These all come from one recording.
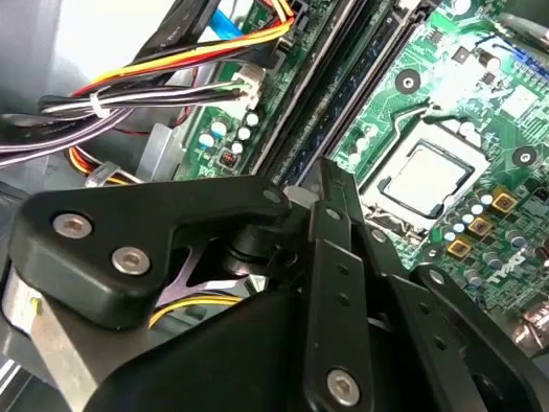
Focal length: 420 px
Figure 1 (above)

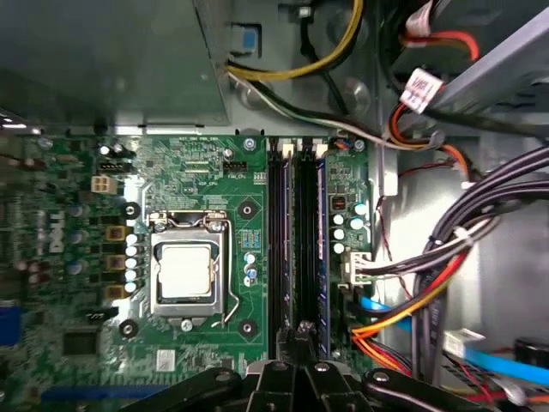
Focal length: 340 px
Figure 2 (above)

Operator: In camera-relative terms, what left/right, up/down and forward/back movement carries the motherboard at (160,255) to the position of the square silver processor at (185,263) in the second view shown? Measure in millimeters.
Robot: right: 16 millimeters, down: 5 millimeters, back: 1 millimeter
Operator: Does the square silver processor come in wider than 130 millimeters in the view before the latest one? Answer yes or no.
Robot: no
